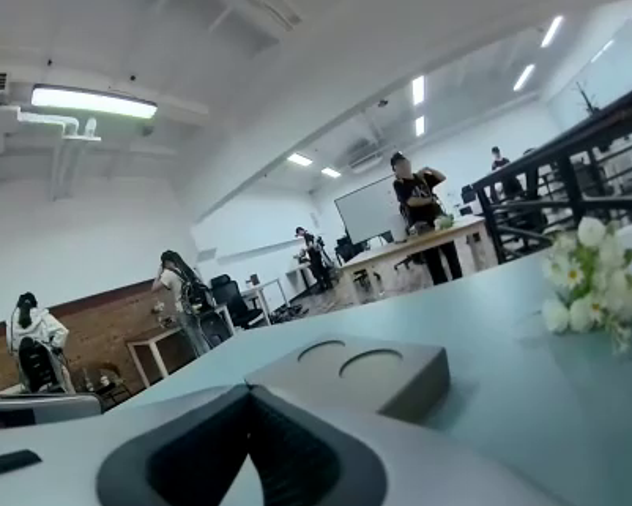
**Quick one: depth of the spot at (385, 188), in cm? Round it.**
Roughly 413 cm.

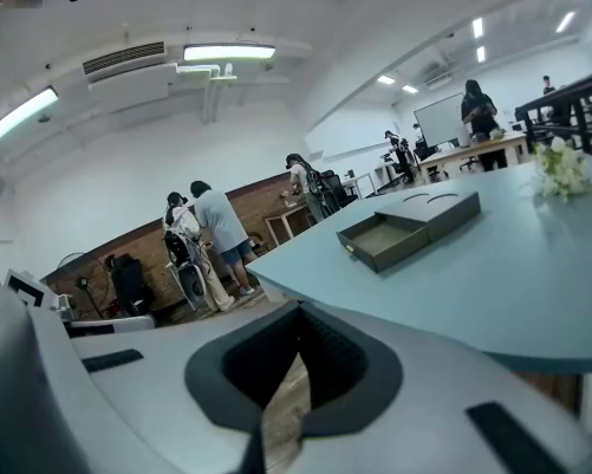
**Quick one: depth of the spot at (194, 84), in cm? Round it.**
Roughly 200 cm.

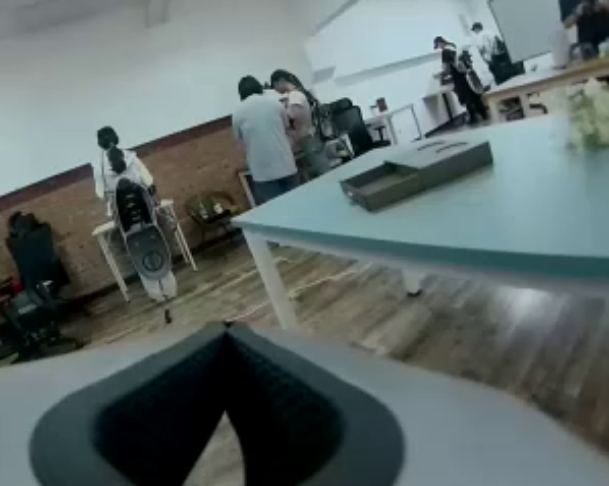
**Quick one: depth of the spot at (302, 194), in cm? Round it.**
Roughly 108 cm.

